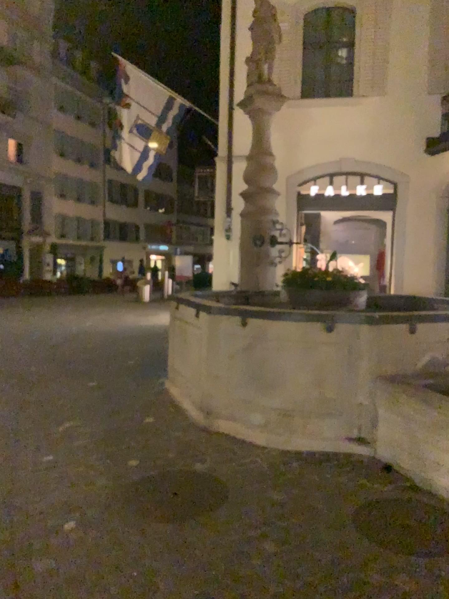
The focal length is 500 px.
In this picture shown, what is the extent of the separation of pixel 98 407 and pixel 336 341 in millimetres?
2428

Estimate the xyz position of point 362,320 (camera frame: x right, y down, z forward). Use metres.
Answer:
(1.10, 0.22, 3.98)

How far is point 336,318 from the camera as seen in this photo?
400cm

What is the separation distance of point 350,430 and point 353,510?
0.99m

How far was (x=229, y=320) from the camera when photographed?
4.41 metres

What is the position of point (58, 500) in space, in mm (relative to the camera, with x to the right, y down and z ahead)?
(-1069, 1344, 3256)

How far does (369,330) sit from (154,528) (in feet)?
7.09

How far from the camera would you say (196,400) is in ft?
15.2

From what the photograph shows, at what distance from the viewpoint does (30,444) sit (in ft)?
13.6

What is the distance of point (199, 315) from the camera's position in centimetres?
466

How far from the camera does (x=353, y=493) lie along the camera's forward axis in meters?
3.27

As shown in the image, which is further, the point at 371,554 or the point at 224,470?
the point at 224,470

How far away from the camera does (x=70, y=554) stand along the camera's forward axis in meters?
2.68

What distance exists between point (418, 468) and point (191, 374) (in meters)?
2.10

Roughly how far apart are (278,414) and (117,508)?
153 centimetres

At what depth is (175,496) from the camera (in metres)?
3.27

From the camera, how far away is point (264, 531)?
9.37 feet

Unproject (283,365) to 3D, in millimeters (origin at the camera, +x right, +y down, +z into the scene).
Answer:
(486, 589, 4113)

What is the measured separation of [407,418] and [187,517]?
64.5 inches
